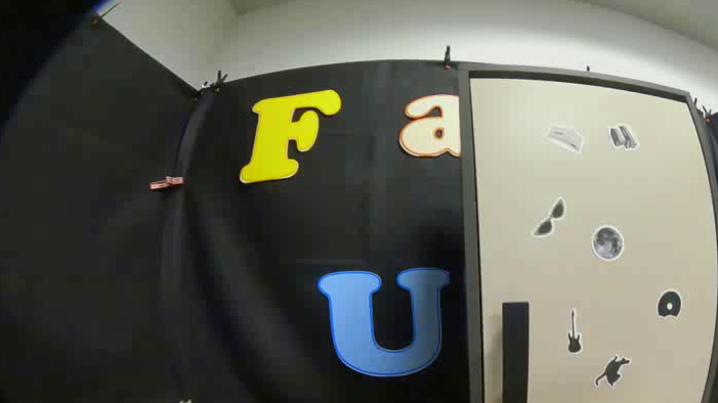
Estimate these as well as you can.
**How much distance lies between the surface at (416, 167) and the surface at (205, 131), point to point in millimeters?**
About 679 mm

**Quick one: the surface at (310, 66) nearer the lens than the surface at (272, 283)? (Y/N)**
N

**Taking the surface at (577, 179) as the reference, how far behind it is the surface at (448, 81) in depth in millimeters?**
About 598 mm

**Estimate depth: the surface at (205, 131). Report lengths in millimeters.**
About 956 mm

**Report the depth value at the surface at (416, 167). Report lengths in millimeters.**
About 868 mm

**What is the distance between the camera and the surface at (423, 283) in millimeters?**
About 777 mm

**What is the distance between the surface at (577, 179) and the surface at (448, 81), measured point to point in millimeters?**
About 714 mm

